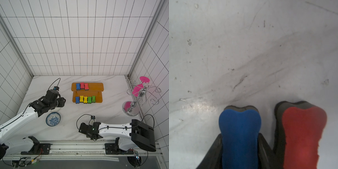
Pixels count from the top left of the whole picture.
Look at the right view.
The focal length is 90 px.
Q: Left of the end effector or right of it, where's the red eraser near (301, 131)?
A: right
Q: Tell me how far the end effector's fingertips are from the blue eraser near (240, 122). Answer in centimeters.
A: 2.7
